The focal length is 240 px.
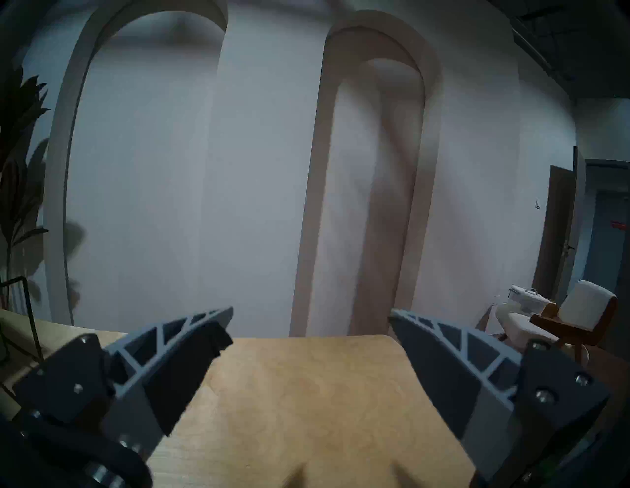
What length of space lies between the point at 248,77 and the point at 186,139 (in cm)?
44.6

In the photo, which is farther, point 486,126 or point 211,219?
point 486,126

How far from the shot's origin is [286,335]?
4.331ft

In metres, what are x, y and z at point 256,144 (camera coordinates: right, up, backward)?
(-0.263, 0.471, -1.112)

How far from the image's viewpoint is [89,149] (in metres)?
1.04

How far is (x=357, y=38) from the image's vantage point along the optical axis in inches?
52.22

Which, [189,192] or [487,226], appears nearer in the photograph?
[189,192]

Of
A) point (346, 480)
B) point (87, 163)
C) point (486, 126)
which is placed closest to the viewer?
point (346, 480)

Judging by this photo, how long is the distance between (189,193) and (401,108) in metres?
1.41

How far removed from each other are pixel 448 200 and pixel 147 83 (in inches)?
73.88

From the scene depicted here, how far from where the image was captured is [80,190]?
1065 mm

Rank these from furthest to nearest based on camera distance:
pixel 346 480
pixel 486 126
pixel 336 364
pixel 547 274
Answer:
pixel 547 274 → pixel 486 126 → pixel 336 364 → pixel 346 480

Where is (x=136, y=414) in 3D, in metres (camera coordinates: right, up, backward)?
(-0.049, -0.048, -0.055)

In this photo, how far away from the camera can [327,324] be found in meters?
1.61

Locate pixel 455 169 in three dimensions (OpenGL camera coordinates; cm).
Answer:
(92.5, 47.9, -145.0)

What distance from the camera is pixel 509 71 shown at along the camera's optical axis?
1.49 meters

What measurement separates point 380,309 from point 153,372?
5.852 feet

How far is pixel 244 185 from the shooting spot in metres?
1.13

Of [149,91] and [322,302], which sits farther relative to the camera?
[322,302]

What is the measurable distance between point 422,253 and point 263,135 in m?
1.16

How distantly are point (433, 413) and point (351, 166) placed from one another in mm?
1379

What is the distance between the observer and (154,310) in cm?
127.7

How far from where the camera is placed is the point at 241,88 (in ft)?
3.44
